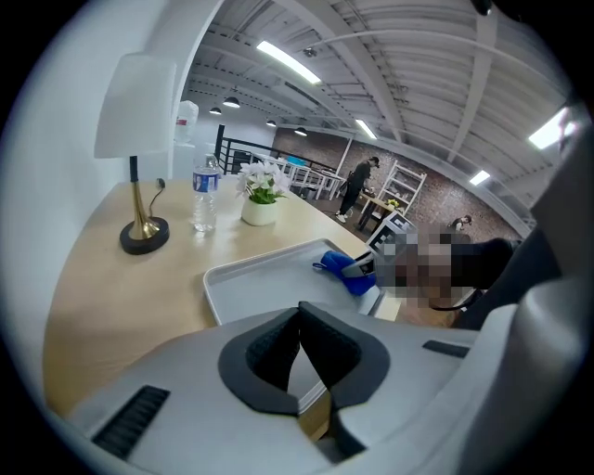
### What is the distance between the camera and the surface at (x=320, y=106)?
Approximately 355.0 centimetres.

### What is the distance between the camera and the cloth at pixel (x=347, y=276)?
Approximately 33.0 centimetres.

### Estimate the distance between the camera and the tray at pixel (x=251, y=283).
Approximately 25.9 centimetres.

